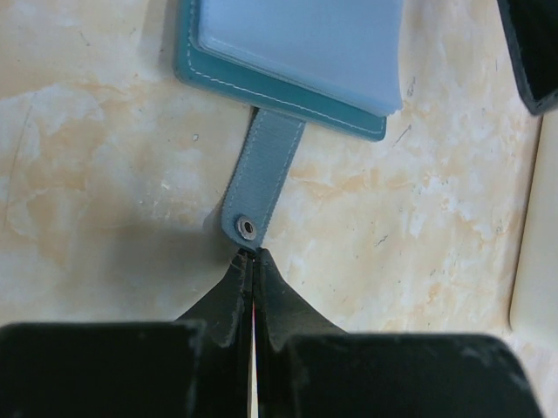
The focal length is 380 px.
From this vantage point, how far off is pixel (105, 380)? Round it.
0.03 metres
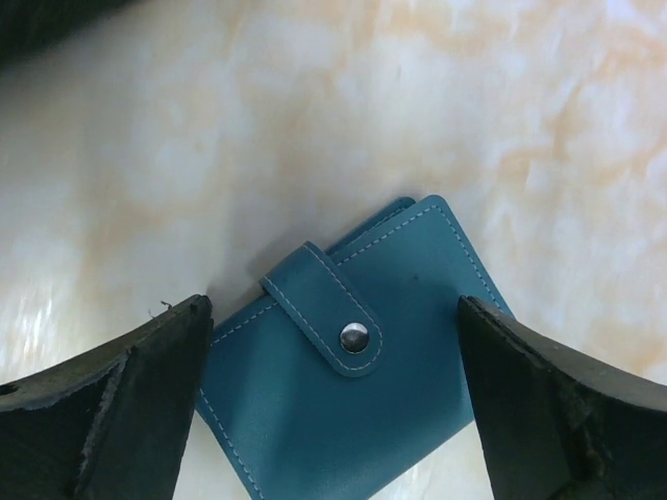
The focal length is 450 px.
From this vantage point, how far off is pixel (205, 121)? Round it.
0.15 metres
